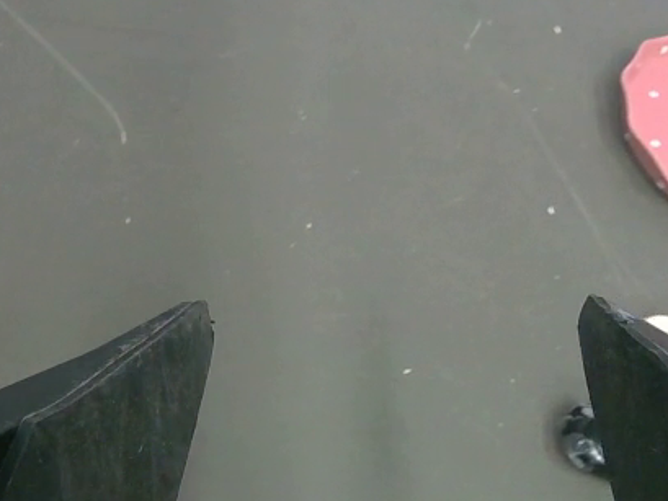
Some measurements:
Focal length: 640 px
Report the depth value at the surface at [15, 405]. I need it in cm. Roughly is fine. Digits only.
9
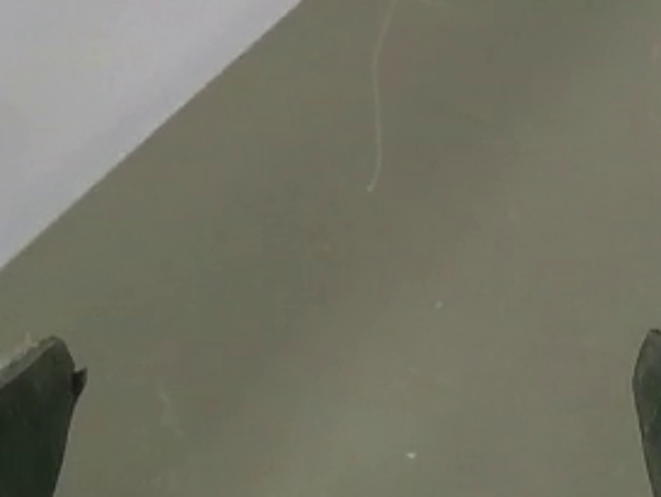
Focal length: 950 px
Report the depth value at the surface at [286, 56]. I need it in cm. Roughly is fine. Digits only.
85
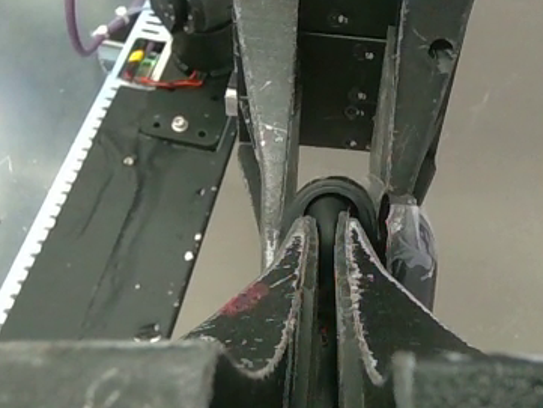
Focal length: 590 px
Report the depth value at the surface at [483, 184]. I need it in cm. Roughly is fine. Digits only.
50
